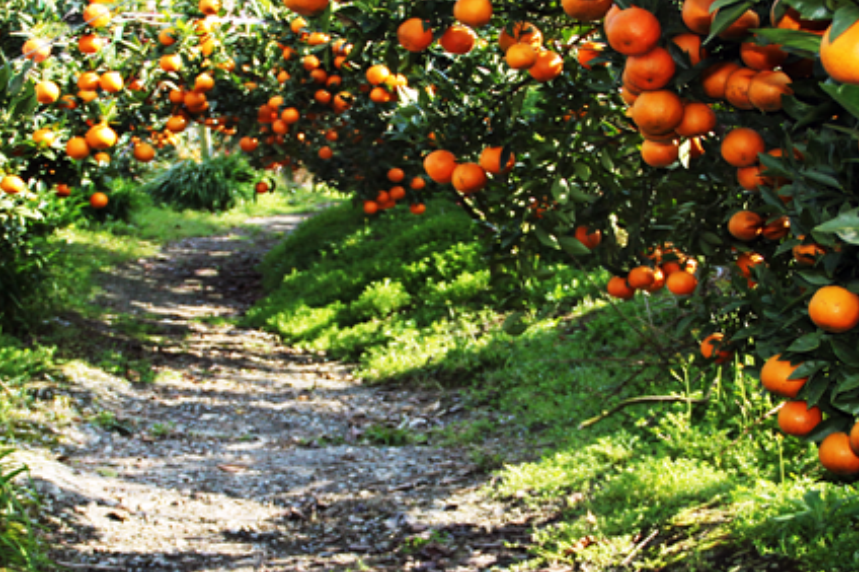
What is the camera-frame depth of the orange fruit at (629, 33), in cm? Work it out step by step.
Opposite edges: (604, 30), (660, 30)
Physical size parallel to the image plane ≈ 11.5 cm
Size in the image = 660 - 604 = 56 px
Focal length ≈ 1060 px
Depth = focal length × physical size / size in the image = 1060 × 11.5 / 56 = 217.7 cm
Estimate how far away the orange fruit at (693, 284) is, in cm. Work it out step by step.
Opposite edges: (665, 283), (729, 283)
Physical size parallel to the image plane ≈ 20.5 cm
Size in the image = 729 - 665 = 64 px
Depth = focal length × physical size / size in the image = 1060 × 20.5 / 64 = 339.5 cm
